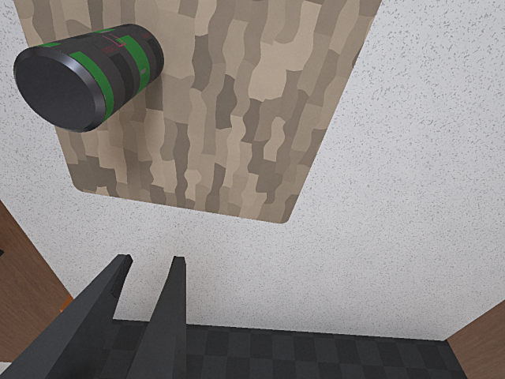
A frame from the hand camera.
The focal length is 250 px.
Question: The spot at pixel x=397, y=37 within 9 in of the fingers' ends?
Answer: Nope.

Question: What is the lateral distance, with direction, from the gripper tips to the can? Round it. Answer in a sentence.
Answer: My estimate is 2 in left.

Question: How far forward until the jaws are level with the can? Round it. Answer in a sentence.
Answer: I'd say 3 in.

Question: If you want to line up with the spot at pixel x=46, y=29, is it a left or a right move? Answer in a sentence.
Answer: Pretty sure it's left.

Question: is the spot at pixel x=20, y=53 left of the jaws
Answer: Yep.

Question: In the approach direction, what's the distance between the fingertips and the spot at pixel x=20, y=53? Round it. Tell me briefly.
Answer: Approx. 3 in.

